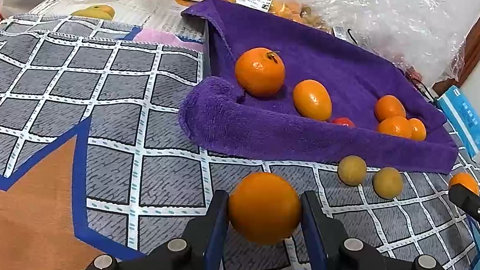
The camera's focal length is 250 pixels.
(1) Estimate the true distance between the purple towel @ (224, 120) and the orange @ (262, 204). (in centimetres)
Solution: Approximately 6.1 cm.
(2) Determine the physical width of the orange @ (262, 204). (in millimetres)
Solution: 33 mm wide.
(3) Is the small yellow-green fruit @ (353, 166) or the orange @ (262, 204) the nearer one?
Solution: The orange is nearer the lens.
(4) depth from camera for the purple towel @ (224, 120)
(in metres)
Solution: The camera is 0.146 m from the purple towel @ (224, 120).
